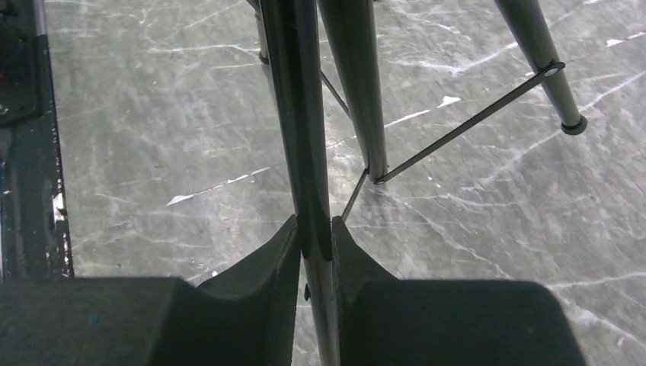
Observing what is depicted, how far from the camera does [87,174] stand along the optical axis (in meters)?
0.352

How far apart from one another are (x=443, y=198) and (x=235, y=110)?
0.783 ft

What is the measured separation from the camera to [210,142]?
35.4cm

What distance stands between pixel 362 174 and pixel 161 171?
0.212 meters

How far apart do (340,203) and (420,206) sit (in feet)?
0.252

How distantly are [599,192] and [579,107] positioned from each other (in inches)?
3.63

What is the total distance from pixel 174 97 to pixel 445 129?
301mm

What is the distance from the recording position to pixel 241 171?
34.2cm

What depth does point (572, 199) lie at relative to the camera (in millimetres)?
313

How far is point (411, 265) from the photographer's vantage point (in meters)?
0.305

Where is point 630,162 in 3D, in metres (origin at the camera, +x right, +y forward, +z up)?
(0.296, 0.321, 0.019)

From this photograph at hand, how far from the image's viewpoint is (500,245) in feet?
1.001

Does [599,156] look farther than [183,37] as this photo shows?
No

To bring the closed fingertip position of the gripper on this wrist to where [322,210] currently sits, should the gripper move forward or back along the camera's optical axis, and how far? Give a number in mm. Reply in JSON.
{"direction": "back", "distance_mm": 27}

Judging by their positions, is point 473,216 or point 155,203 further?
point 155,203

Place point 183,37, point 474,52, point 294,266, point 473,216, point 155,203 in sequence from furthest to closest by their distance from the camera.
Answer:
point 183,37 → point 474,52 → point 155,203 → point 473,216 → point 294,266

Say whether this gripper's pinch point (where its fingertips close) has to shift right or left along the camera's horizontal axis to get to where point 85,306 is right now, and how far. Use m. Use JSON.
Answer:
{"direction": "left", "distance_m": 0.018}

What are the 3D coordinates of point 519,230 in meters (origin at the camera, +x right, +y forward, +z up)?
(0.178, 0.308, -0.046)

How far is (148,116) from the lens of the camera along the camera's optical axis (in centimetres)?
36.9

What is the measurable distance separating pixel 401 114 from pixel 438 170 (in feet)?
0.233

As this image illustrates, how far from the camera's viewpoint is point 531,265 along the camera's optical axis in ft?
0.979

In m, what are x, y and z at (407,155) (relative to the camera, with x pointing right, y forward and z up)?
(0.080, 0.337, 0.026)

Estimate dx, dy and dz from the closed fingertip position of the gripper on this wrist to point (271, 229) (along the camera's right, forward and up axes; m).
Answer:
(-0.050, 0.173, -0.028)

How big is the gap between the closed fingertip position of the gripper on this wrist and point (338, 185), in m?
0.183

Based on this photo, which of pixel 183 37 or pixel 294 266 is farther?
pixel 183 37

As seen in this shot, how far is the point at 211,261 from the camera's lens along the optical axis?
317 millimetres

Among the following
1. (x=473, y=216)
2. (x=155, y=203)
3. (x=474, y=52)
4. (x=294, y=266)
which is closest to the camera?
(x=294, y=266)
